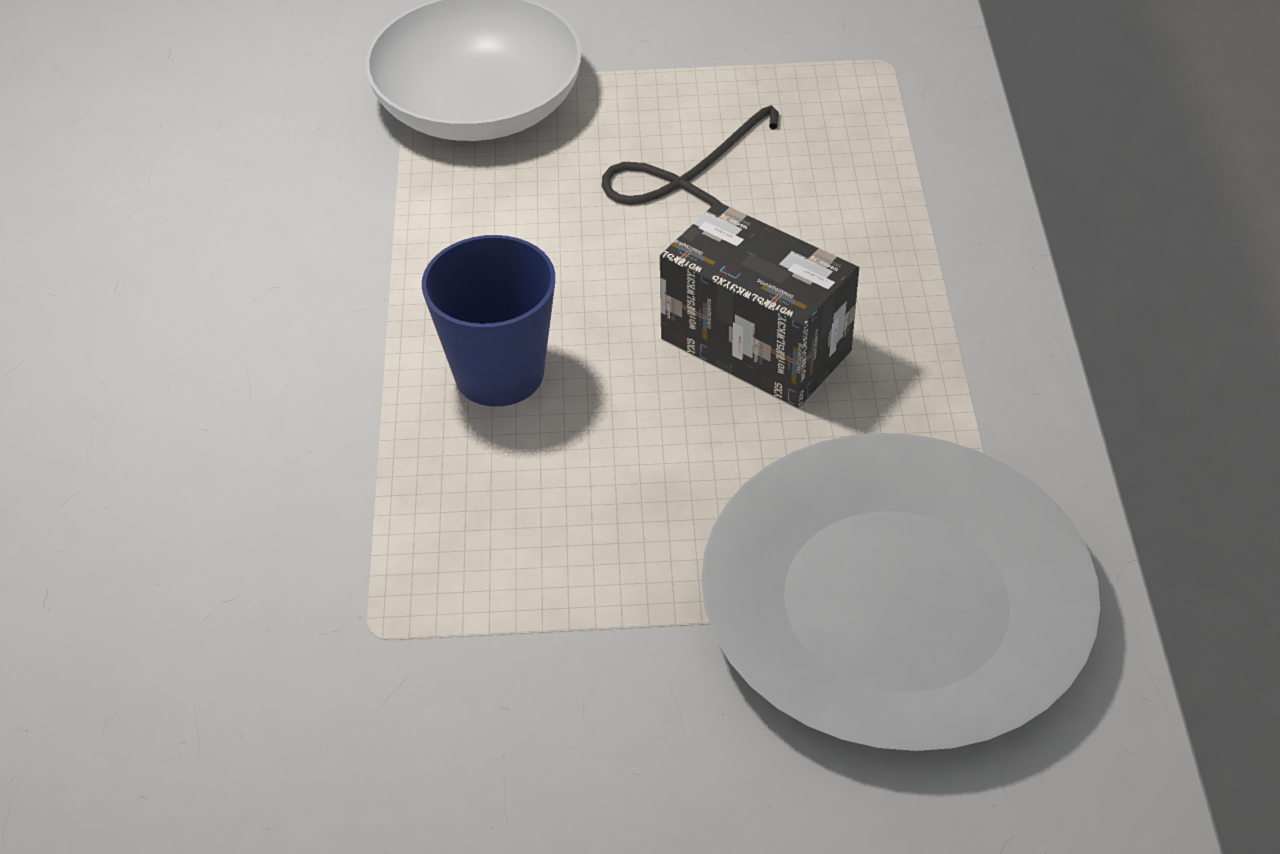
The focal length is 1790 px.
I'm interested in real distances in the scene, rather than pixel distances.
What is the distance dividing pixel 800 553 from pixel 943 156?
41.0cm

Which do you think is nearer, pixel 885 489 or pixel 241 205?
pixel 885 489

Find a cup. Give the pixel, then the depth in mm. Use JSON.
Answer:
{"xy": [490, 296], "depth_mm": 1221}

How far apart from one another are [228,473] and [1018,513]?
0.510 metres

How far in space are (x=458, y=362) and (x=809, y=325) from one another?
231 mm

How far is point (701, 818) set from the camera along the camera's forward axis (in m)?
0.997

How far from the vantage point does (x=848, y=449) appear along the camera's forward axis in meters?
1.151

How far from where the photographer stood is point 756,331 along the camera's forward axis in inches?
46.34

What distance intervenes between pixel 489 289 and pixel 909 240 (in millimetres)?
317

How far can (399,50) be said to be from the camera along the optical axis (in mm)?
1439

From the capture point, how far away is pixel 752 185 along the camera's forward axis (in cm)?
135.7

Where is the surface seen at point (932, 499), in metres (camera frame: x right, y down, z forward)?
(0.186, 0.046, 1.137)

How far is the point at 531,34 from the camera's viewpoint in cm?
145.3

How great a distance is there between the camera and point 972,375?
4.002 ft

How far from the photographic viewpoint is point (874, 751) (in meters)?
1.023

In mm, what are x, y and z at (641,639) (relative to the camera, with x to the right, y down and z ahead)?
(1, 128, 1079)

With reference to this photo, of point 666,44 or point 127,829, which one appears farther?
point 666,44

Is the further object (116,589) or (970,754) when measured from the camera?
(116,589)
